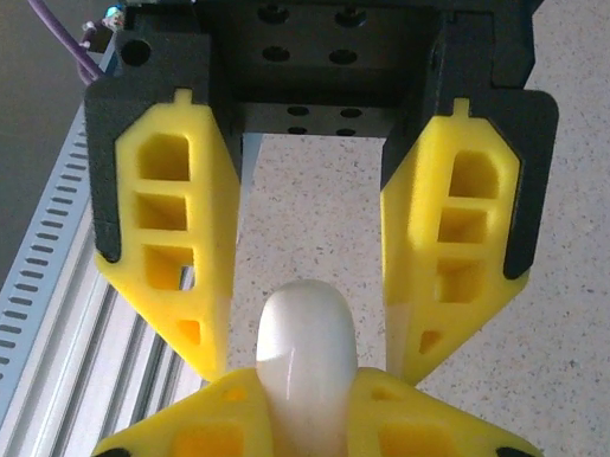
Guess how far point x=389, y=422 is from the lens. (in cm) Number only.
7.0
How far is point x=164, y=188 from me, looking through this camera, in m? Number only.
0.096
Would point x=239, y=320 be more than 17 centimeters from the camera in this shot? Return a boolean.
true
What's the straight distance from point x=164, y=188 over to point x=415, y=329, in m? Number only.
0.061
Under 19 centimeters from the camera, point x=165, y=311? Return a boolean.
true
